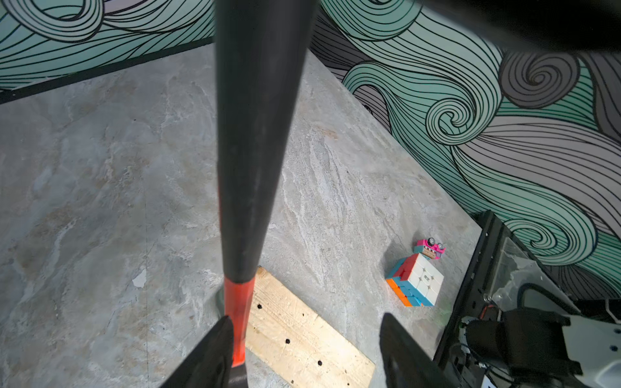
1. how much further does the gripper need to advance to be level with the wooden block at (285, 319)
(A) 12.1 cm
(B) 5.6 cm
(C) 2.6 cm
(A) 12.1 cm
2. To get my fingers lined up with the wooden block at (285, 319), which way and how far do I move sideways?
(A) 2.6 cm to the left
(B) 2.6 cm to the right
(A) 2.6 cm to the left
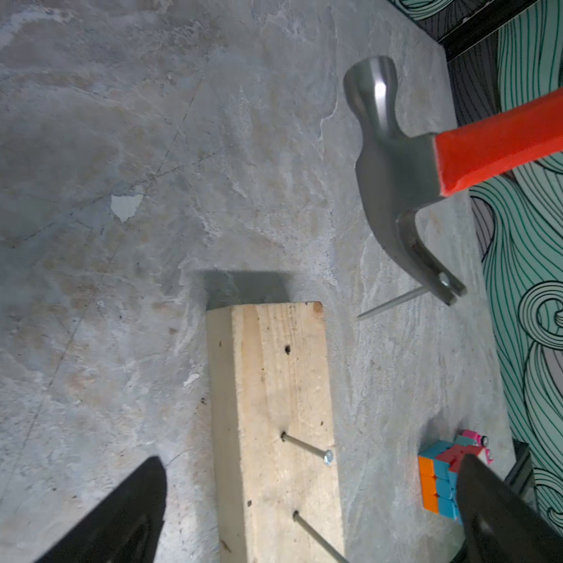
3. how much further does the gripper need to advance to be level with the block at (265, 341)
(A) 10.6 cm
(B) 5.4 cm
(A) 10.6 cm
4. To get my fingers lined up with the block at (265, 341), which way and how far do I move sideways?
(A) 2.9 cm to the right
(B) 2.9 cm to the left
(B) 2.9 cm to the left
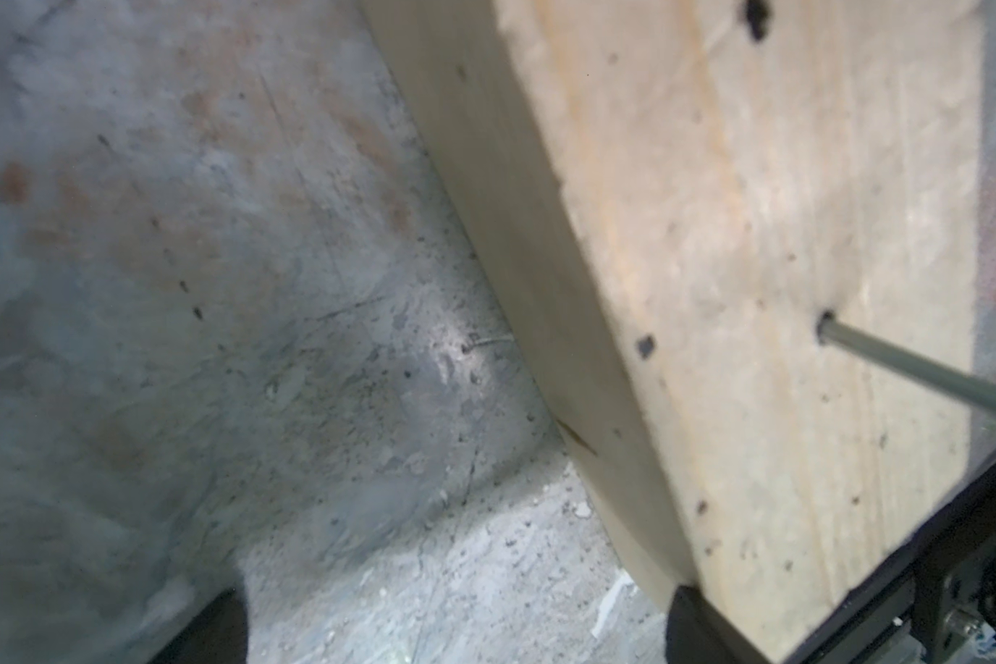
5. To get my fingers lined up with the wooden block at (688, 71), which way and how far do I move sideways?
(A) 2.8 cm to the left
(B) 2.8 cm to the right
(B) 2.8 cm to the right
